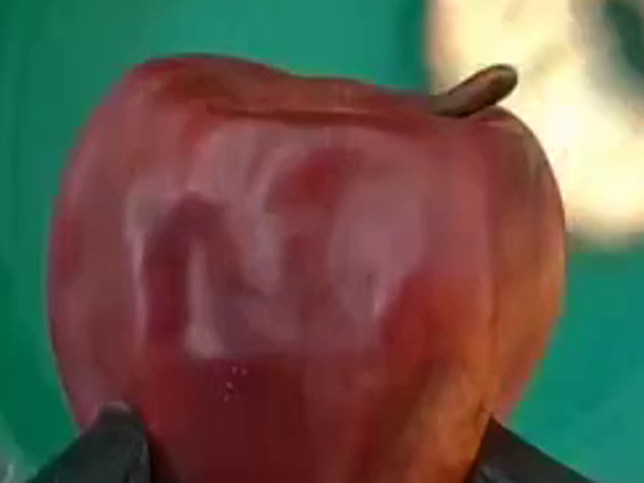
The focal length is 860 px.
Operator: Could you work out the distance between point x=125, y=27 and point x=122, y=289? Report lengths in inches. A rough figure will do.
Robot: 5 in.
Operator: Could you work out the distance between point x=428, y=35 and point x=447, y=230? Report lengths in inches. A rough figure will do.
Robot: 6 in.
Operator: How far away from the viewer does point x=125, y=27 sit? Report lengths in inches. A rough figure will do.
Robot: 8 in.
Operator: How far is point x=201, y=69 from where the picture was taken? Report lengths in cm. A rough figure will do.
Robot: 10 cm.
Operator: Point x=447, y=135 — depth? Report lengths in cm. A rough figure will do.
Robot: 9 cm.
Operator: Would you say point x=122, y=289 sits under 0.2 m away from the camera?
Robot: Yes.
